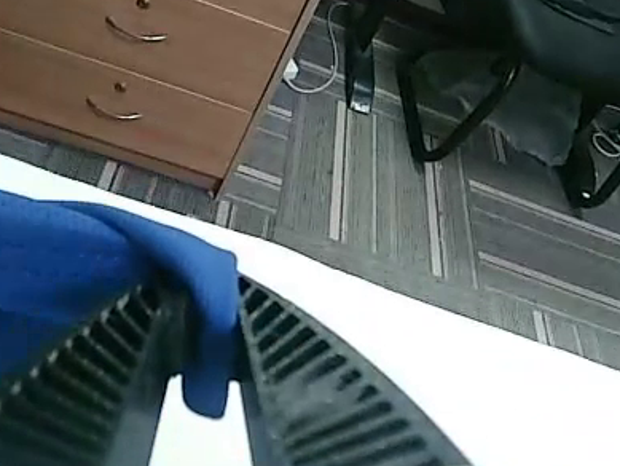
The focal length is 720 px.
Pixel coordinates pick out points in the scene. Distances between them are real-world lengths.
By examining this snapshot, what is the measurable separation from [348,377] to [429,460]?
0.019 m

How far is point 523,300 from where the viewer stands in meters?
1.506

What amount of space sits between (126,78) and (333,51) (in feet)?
2.491

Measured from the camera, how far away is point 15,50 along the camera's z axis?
1.187m

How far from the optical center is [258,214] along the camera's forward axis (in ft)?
4.570

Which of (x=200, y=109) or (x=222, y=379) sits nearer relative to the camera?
(x=222, y=379)

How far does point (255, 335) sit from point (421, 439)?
33mm

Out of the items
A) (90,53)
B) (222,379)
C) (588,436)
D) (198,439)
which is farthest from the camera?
(90,53)

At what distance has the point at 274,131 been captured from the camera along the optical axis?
156.1 centimetres

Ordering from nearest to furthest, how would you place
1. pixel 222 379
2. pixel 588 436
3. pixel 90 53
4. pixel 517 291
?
pixel 222 379 < pixel 588 436 < pixel 90 53 < pixel 517 291

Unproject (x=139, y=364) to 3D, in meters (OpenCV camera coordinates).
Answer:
(-0.025, 0.019, 0.105)

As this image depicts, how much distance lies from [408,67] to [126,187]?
928mm

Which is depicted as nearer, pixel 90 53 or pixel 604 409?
pixel 604 409

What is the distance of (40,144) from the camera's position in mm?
1313

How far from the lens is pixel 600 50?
4.568 ft

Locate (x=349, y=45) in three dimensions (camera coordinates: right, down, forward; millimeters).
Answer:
(105, -492, 1872)

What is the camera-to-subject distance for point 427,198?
5.260 ft

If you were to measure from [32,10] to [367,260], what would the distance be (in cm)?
76.1

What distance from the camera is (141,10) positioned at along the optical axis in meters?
1.116

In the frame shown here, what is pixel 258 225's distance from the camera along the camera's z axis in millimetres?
1375

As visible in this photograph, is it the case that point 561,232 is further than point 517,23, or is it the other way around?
point 561,232

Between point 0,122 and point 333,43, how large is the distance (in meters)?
0.901

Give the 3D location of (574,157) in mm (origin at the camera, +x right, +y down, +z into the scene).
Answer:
(656, -191, 1852)
